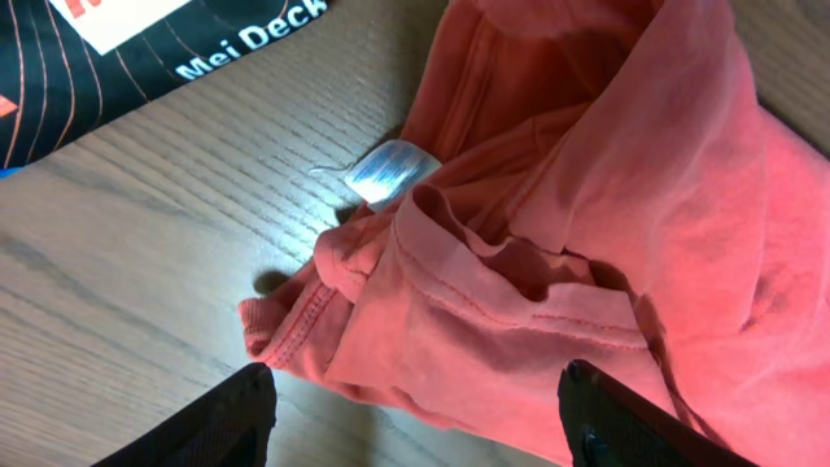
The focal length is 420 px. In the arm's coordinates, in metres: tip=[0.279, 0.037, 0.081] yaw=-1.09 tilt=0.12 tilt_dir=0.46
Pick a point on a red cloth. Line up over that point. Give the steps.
Red cloth: pixel (610, 239)
Going straight down, the gripper lands at: (414, 306)
Offset right in the image: about 0.065 m
Offset up in the image: about 0.017 m
Image right, in the arm's axes = (cos(yaw), sin(yaw)) = (cos(-1.09), sin(-1.09)) = (0.462, -0.887)
Image up, in the arm's axes = (-sin(yaw), cos(yaw)) = (0.887, 0.462)
Move = offset right * image right + offset up * image up = 0.065 * (0.462, -0.887) + 0.017 * (0.887, 0.462) = (0.045, -0.050) m
Goal = tip + move = (0.279, 0.037) + (0.045, -0.050) = (0.324, -0.013) m
Distance to move = sqrt(0.045^2 + (-0.050)^2) = 0.067 m
Lined up before the move (within 0.02 m)? 0.067 >= 0.02, so no
